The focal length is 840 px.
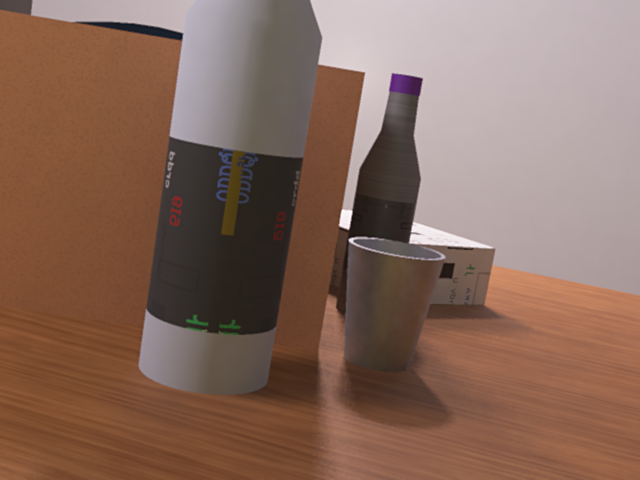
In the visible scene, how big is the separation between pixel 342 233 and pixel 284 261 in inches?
14.36

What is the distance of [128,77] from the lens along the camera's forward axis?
62.2 centimetres

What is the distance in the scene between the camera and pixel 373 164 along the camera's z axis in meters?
0.782

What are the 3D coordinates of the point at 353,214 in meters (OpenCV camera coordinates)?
(0.032, -0.024, 0.800)

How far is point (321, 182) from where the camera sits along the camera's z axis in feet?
2.115

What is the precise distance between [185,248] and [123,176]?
14.1 centimetres

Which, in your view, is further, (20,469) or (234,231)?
(234,231)

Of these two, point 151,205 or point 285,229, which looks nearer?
point 285,229

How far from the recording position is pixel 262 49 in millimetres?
498

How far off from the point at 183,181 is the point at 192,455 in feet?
0.556

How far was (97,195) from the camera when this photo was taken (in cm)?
63.4

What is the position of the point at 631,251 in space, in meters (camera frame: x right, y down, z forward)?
(1.542, 0.057, 4.152)

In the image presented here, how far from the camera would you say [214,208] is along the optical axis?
512 millimetres

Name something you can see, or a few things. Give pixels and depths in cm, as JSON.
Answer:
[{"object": "bottle", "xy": [388, 176], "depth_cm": 77.4}]

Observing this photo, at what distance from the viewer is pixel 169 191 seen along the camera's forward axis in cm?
52.8

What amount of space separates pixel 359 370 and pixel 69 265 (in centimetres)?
23.5

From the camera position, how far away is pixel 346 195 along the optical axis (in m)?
4.177

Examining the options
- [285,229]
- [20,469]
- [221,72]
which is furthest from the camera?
[285,229]
